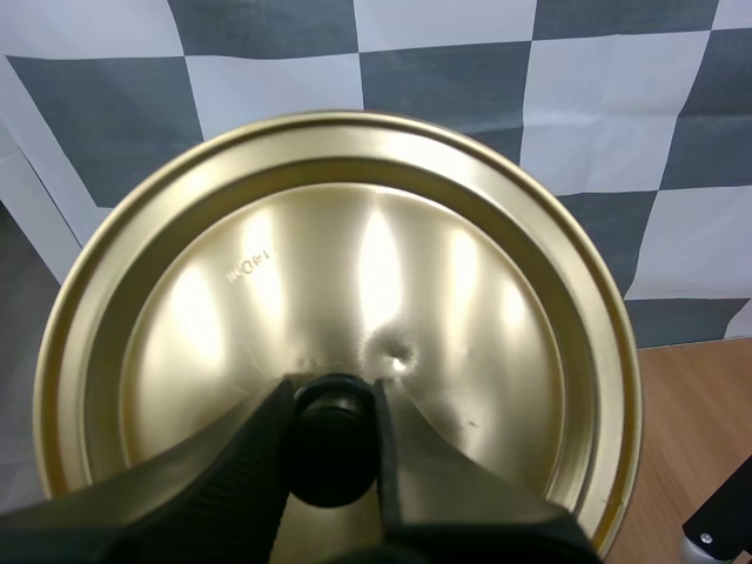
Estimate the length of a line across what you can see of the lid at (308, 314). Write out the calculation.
True size ≈ 17.8 cm
Edges: (61, 289), (634, 347)
Apparent size = sqrt((634 - 61)^2 + (347 - 289)^2) = 576 px
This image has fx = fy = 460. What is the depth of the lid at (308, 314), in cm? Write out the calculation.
Depth = focal length * true size / apparent size = 460 * 17.8 / 576 = 14.2 cm
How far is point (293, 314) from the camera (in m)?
0.15
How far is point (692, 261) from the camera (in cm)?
54.6
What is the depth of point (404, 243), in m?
0.15
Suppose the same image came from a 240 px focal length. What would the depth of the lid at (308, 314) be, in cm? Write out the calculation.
Depth = focal length * true size / apparent size = 240 * 17.8 / 576 = 7.4 cm
